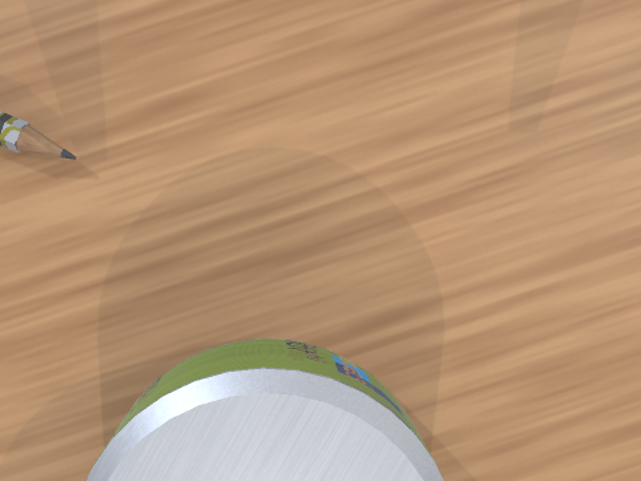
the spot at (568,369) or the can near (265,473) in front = the can near (265,473)
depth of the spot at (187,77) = 6.2 in
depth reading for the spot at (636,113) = 6.6 in
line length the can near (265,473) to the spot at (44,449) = 2.7 in
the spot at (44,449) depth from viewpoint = 6.4 in
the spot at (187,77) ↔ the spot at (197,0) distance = 0.7 in
